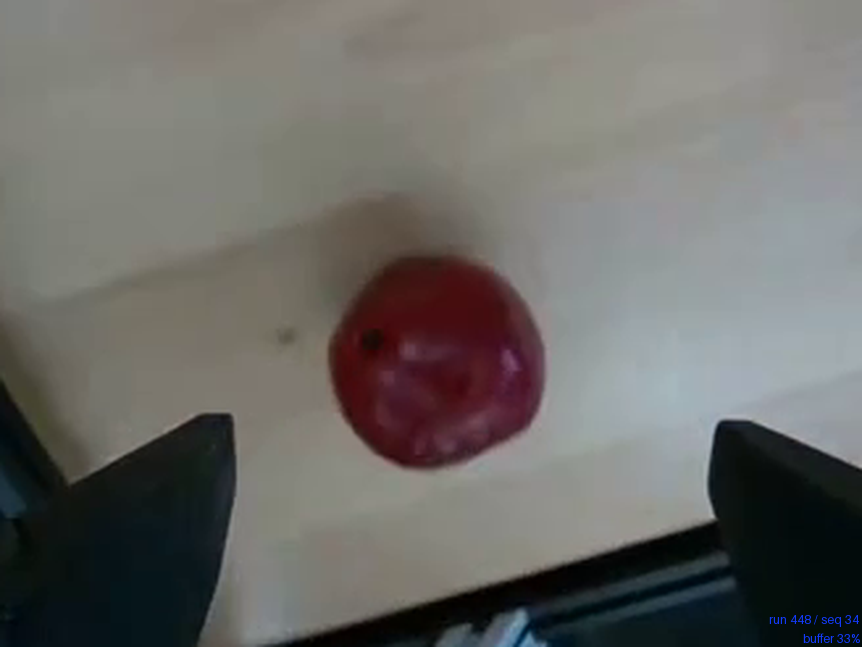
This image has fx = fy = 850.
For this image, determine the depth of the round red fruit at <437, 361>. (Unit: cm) Approximately 17.5 centimeters.
